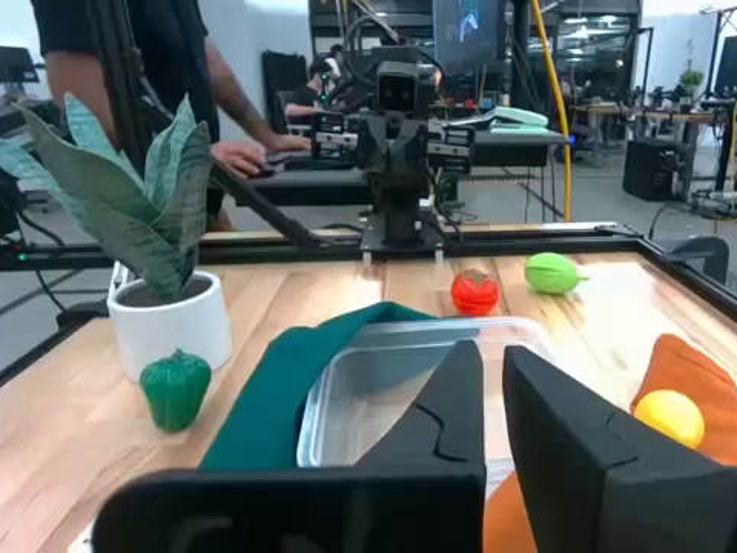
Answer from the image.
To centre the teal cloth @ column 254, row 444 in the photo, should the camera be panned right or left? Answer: Left
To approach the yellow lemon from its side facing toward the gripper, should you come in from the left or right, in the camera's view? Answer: Left
